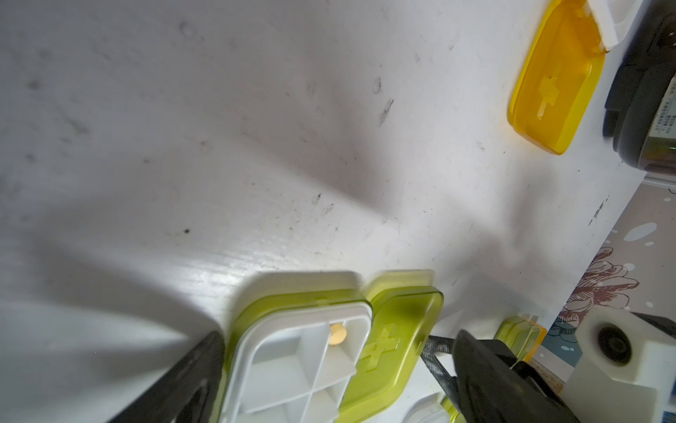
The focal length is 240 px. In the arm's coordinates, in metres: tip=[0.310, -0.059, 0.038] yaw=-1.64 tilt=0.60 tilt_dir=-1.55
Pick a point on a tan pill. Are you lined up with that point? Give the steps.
Tan pill: pixel (338, 334)
Where the gripper would land if it went straight down: (324, 323)
Error right in the image ≈ 0.010 m
Error up in the image ≈ -0.017 m
Image right, in the arm's axes = (cos(yaw), sin(yaw)) = (cos(-1.64), sin(-1.64)) = (-0.069, -0.998)
Image up, in the arm's axes = (-sin(yaw), cos(yaw)) = (0.998, -0.069)
Move = error right × image right + error up × image up = 0.010 × (-0.069, -0.998) + (-0.017) × (0.998, -0.069) = (-0.018, -0.009) m
Goal = tip + move = (0.310, -0.059) + (-0.018, -0.009) = (0.292, -0.068) m
Distance to move = √((-0.018)² + (-0.009)²) = 0.02012 m
Lined up (within 0.02 m)? 0.02012 ≥ 0.02, so no
